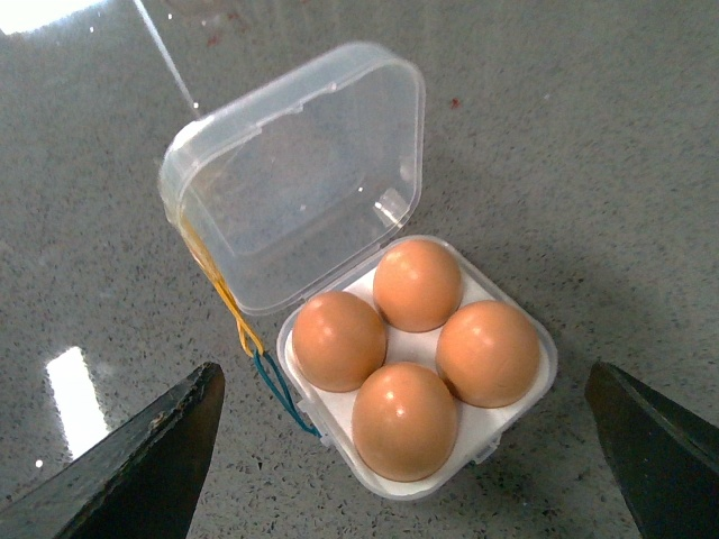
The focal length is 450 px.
**I want the one farther from the camera, pixel <372, 51> or pixel <464, 420>. Tell me briefly.**
Out of pixel <372, 51> and pixel <464, 420>, the one further from the camera is pixel <464, 420>.

**What is the Euclidean distance between pixel <206, 361> and pixel <464, 420>, in centimetres? Roughly is fine. Tell me briefly.**
Between pixel <206, 361> and pixel <464, 420>, the distance is 15 cm.

**Work out how far pixel <372, 51> is from pixel <646, 30>. Give it in centimetres. Roughly is fine. Tell me briefly.**
The segment joining pixel <372, 51> and pixel <646, 30> has a length of 36 cm.

**I'd like the distance from the camera to pixel <206, 361>. Give it in centimetres. Roughly is fine. Tell me briefly.**
Along the camera's viewing axis, pixel <206, 361> is 25 cm out.

**Depth-wise, how much farther is pixel <299, 432> than pixel <203, 458>, in centimetres? Roughly is fine. Tell me briefly.**
Relative to pixel <203, 458>, pixel <299, 432> is further back by 13 cm.

**is pixel <646, 30> closer than 30 cm to the camera**
No

